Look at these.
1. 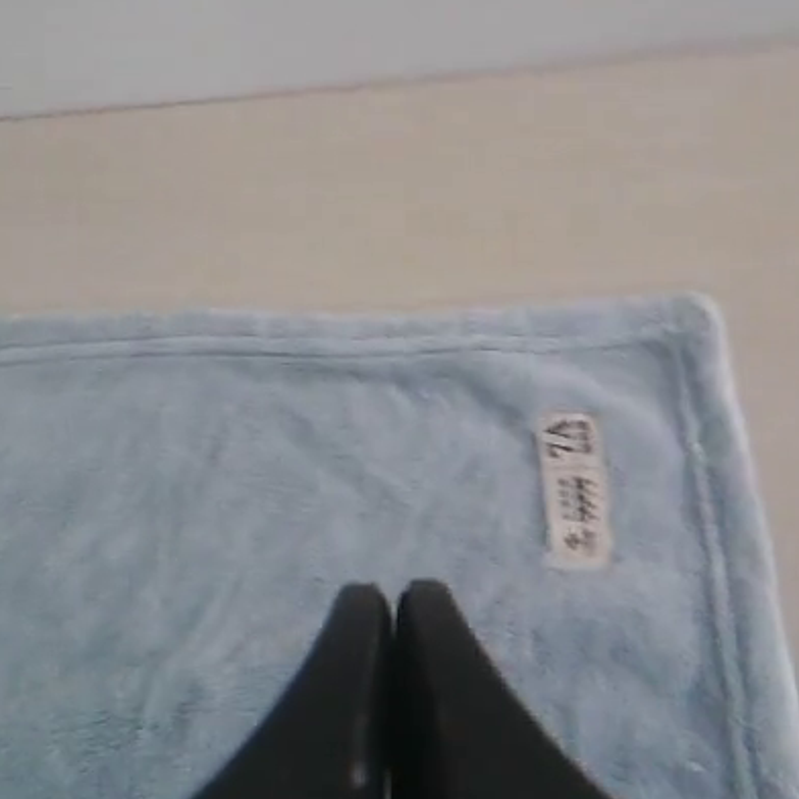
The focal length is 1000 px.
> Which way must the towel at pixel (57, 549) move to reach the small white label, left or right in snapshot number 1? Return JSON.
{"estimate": "right"}
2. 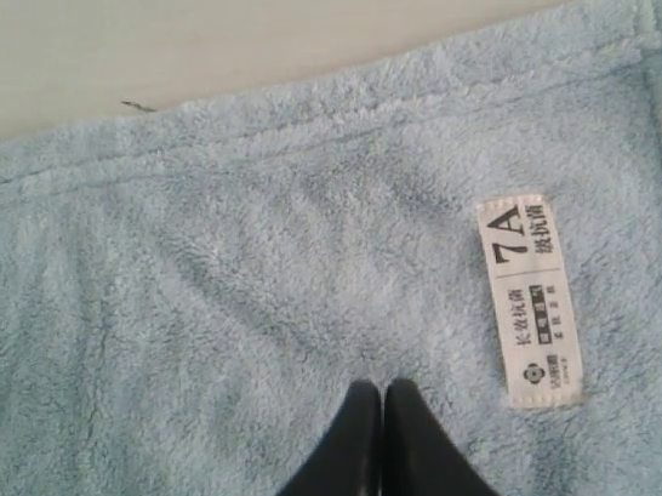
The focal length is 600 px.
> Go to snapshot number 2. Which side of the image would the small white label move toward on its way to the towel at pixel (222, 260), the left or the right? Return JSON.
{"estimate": "left"}
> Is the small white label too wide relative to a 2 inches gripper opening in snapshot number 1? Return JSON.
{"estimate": false}
